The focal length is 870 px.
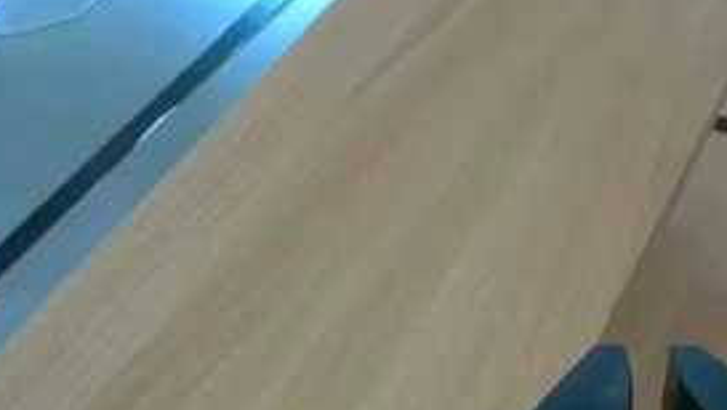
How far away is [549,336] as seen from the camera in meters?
0.28

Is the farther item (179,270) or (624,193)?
(179,270)

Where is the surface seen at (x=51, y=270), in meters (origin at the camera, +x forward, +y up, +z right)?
(1.714, -0.121, -0.543)

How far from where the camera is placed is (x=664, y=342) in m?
0.42

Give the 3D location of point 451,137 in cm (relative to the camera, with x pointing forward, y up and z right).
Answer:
(35.3, 2.7, 3.6)

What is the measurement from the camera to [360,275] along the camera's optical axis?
0.32 meters

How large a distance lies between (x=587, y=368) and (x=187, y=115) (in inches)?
73.74

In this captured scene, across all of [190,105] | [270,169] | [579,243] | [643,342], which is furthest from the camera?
[190,105]

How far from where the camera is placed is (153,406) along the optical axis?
30.0 cm

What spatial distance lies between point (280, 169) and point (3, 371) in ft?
0.39

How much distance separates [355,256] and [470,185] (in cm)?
5.2

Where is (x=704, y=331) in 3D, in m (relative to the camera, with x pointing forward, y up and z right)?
(0.422, -0.066, 0.176)

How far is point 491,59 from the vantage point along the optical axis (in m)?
0.38

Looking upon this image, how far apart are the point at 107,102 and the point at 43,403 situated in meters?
1.77

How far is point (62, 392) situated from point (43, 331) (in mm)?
29

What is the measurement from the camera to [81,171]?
73.89 inches

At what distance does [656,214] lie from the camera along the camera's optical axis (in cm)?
29.9

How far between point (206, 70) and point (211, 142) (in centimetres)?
167.1

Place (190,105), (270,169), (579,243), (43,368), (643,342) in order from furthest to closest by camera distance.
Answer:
(190,105) > (643,342) > (270,169) > (43,368) > (579,243)

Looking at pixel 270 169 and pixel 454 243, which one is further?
pixel 270 169

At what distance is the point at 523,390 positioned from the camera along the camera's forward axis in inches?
10.53

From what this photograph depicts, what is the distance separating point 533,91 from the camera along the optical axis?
0.36 meters
